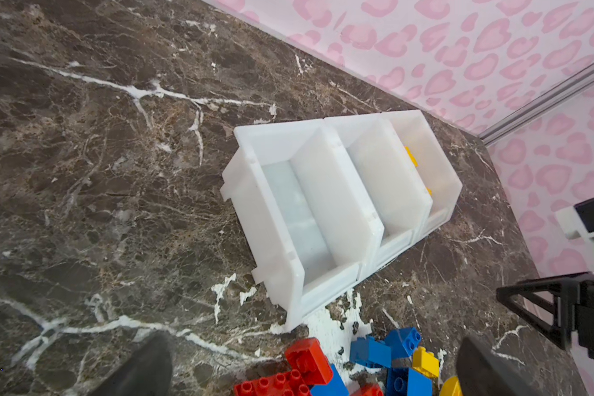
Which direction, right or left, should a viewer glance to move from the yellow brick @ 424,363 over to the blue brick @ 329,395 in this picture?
left
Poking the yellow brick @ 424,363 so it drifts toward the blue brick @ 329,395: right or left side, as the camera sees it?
right
